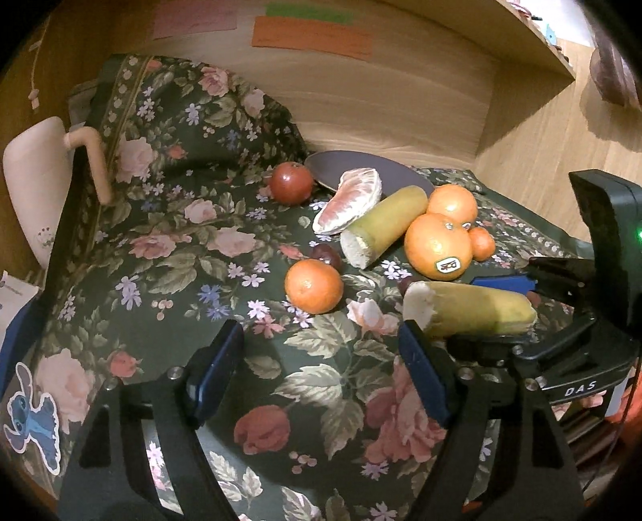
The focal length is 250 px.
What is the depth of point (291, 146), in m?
0.366
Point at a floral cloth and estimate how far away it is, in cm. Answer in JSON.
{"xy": [322, 427], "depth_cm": 9.6}
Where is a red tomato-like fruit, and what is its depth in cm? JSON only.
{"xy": [293, 181], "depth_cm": 24.0}
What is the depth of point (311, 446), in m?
0.090
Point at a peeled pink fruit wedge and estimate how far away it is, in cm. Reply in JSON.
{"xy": [357, 194], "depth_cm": 23.1}
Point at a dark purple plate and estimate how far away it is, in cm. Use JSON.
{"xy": [328, 165], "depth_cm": 34.8}
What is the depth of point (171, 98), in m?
0.202
